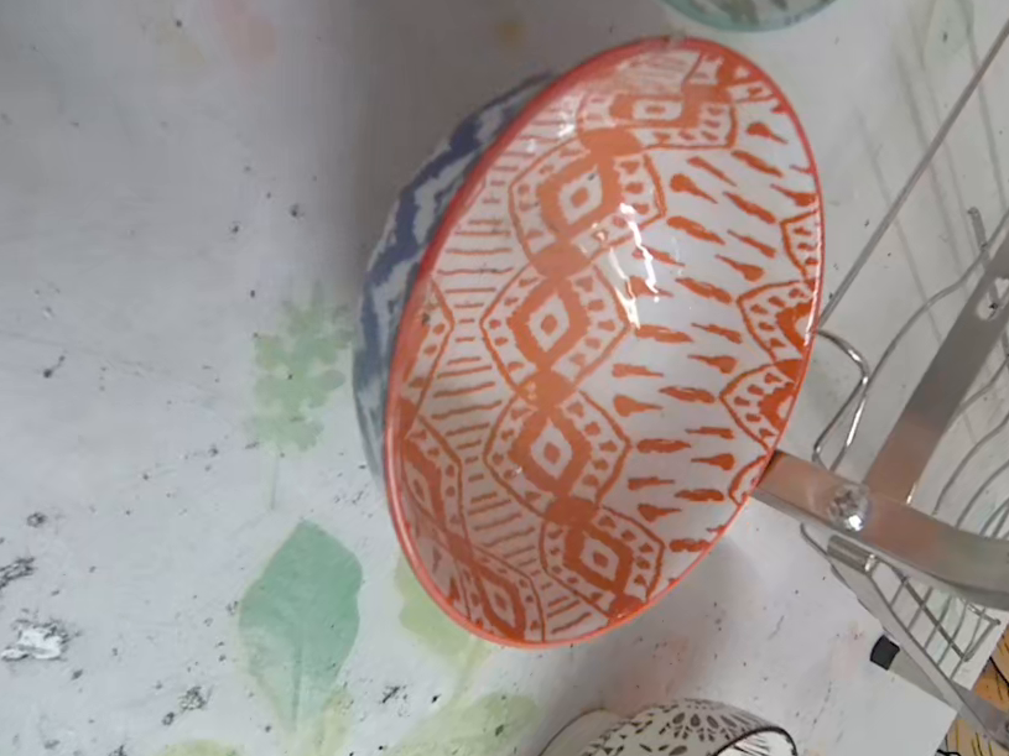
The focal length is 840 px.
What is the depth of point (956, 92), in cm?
32.4
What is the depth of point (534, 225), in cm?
19.5
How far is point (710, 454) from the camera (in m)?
0.214
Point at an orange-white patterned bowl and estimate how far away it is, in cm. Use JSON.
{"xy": [598, 356], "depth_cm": 21.9}
